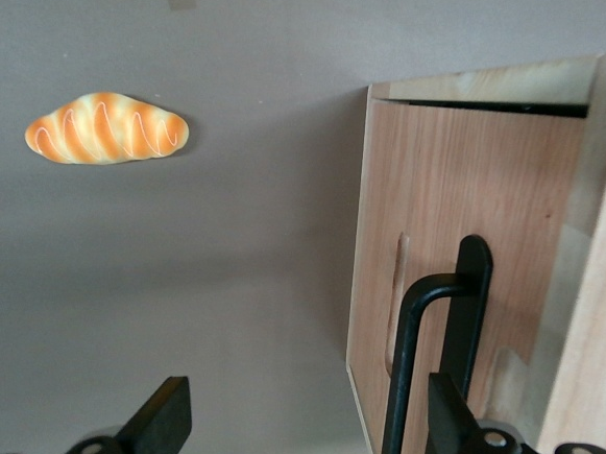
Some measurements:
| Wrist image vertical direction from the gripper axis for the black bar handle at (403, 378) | Down. |
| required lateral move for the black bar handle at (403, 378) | Right. |
